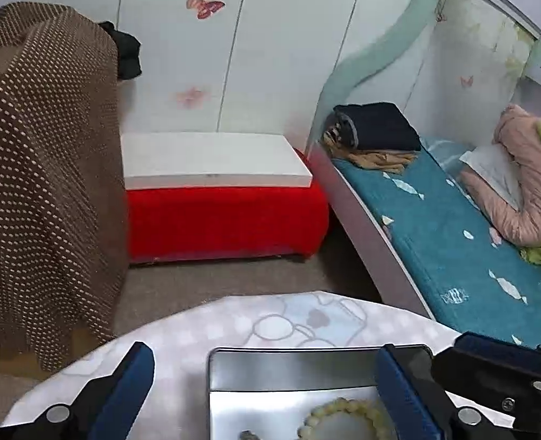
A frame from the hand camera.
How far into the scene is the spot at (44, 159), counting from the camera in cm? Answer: That's 39.0 centimeters.
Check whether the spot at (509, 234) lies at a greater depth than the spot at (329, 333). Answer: yes
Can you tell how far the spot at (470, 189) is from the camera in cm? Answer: The spot at (470, 189) sits about 118.4 centimeters away.
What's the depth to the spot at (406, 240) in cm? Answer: Roughly 87.0 centimeters from the viewpoint.
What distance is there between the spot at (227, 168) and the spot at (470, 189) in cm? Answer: Just about 96.1 centimeters.
